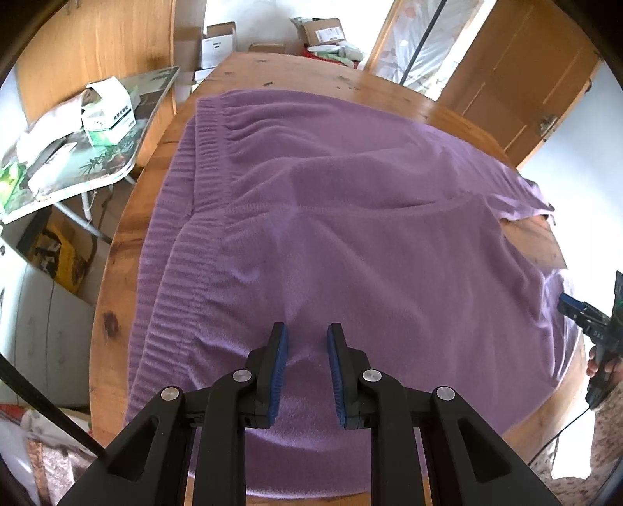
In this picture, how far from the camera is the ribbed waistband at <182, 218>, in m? 0.139
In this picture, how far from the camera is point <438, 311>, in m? 0.153
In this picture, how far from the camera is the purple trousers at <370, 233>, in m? 0.164
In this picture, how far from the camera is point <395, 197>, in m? 0.187
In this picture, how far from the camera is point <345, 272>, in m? 0.145
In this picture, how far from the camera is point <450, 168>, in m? 0.250
